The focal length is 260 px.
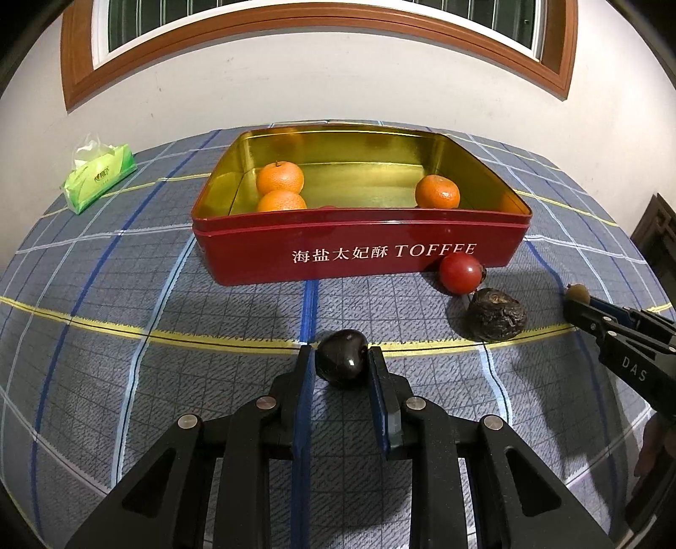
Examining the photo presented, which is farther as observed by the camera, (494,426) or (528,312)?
(528,312)

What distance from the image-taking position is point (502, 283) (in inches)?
6.73

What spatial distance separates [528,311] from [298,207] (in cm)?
18.5

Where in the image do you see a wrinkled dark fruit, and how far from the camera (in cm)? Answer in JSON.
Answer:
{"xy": [497, 313], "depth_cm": 12.3}

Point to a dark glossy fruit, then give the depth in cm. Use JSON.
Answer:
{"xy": [342, 364], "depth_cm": 11.0}

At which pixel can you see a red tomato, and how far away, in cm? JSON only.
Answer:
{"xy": [461, 273], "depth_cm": 14.9}

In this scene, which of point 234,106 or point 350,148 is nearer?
point 350,148

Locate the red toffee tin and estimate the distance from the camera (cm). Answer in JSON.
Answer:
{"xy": [359, 254], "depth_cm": 15.4}

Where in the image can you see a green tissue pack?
[99,178]

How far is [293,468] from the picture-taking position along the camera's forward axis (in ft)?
0.308

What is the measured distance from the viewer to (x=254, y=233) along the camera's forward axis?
13.2cm

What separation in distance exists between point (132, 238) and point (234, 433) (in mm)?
237

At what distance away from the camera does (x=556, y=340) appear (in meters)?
0.139

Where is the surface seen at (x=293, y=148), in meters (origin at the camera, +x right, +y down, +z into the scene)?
(-0.052, -0.153, 0.258)

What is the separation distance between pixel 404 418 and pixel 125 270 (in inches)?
9.07

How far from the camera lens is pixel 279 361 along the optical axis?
0.128m

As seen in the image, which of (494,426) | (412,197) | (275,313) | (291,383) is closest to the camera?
(494,426)

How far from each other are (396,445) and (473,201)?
0.247m

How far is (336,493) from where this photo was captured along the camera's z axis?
87 mm

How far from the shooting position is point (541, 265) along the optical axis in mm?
189

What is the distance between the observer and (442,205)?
0.201 metres

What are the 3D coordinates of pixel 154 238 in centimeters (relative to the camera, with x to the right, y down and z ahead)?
(-17.0, -4.4, 19.2)
